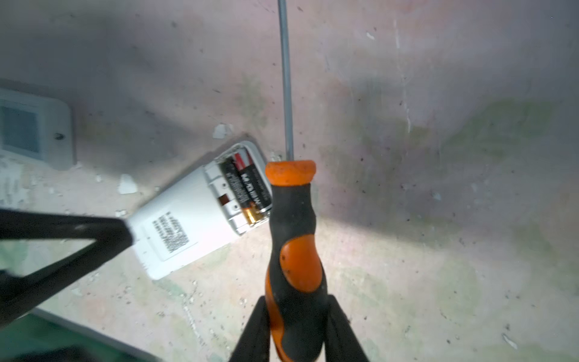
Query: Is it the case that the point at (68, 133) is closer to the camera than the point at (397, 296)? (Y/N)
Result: N.
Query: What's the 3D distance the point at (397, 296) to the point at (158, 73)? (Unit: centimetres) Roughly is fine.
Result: 23
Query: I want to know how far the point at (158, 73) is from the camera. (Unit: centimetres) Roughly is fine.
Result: 15
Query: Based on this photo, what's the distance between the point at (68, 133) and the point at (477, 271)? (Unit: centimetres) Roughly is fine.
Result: 33
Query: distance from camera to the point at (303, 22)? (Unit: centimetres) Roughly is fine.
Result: 12
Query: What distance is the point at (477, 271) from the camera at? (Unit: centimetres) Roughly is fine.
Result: 13
